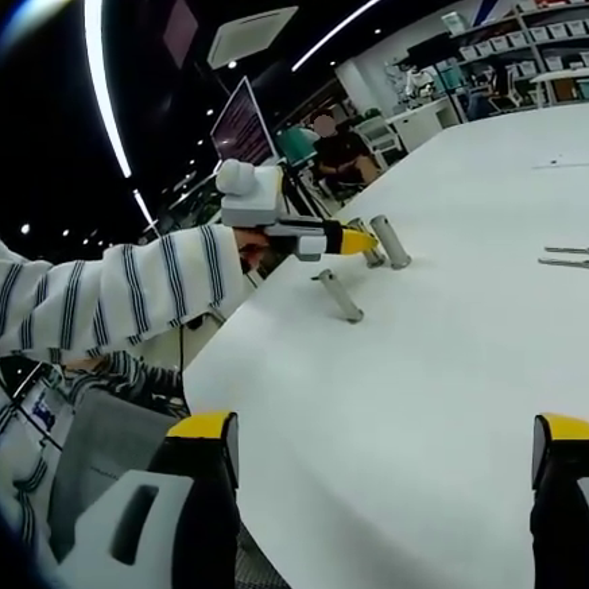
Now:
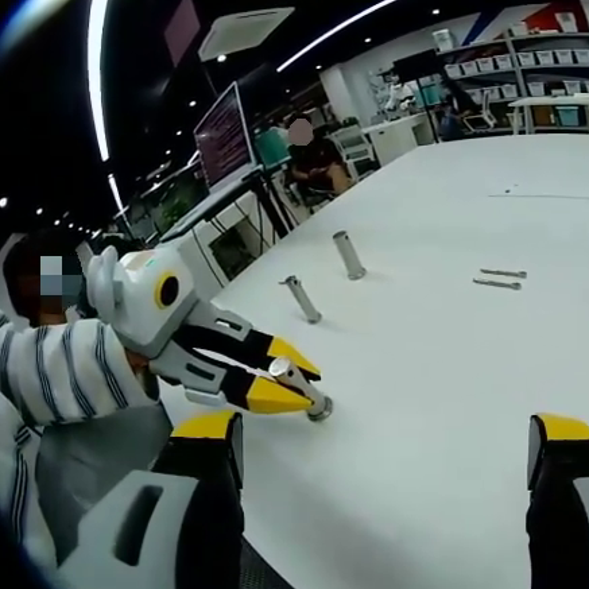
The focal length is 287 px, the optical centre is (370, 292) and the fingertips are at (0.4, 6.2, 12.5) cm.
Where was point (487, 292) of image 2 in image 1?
[554, 273]
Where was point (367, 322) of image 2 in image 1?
[417, 317]
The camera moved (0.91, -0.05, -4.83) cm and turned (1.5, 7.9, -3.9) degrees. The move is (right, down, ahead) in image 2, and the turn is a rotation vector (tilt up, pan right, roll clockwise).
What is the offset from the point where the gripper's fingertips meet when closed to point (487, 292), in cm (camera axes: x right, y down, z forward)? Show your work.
In image 1: (554, 273)
Lens distortion: too large to triangulate
Depth ~ 27.5 cm
Right of the camera ~ 11.8 cm
Down from the camera ~ 0.1 cm
From the fingertips = (right, down, depth) - fingertips = (11.8, 0.1, 27.5) - (0.4, 6.2, 12.5) = (11.4, -6.1, 15.0) cm
Is that point where the fingertips would close? no
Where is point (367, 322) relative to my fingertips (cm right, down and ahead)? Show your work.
In image 1: (417, 317)
Lens distortion: small
With the camera's turn undone = (417, 317) rotated by (-1.5, -7.9, 3.9) degrees = (375, 326)
Parallax in x = 375 - 367 = 8 px, too small to triangulate
Depth ~ 30.5 cm
Right of the camera = (x - centre x) * depth / focal length = (367 - 370) * 30.5 / 287 = -0.3 cm
Down from the camera = (y - centre y) * depth / focal length = (322 - 292) * 30.5 / 287 = 3.2 cm
From the fingertips = (right, down, depth) - fingertips = (-0.3, 3.2, 30.5) - (0.4, 6.2, 12.5) = (-0.7, -3.0, 18.0) cm
Is that point where the fingertips would close? no
